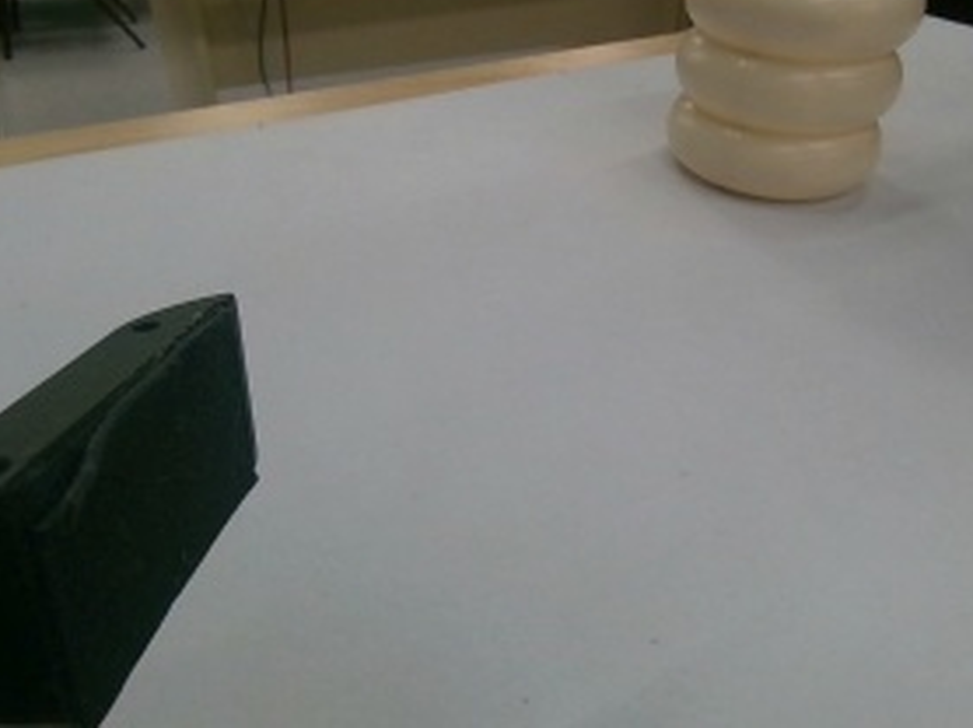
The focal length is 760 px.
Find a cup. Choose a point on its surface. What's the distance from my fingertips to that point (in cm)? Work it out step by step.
Where the fingertips would meet: pixel (610, 322), depth ≈ 11.2 cm
Cup: pixel (785, 54), depth ≈ 31.7 cm
Forward = object depth − fingertip depth = 31.7 − 11.2 = 20.5 cm
Right of the fingertips ≈ 9.2 cm
Down from the fingertips ≈ -10.9 cm
Distance = √(forward² + right² + down²) = √(20.5² + 9.2² + (-10.9)²) = 25.0 cm
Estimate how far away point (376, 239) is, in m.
0.318
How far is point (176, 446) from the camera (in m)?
0.074
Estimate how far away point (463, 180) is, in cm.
37.0
